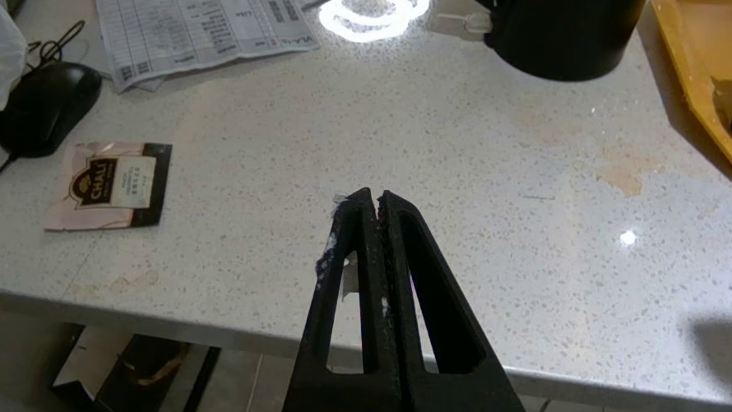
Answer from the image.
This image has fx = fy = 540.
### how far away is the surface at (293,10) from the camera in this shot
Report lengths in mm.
590 mm

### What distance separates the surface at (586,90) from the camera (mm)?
532 mm

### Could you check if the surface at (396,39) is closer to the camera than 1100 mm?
yes

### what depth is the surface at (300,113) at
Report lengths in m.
0.493 m

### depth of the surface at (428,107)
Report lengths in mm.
506 mm

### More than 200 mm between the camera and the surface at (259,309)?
yes

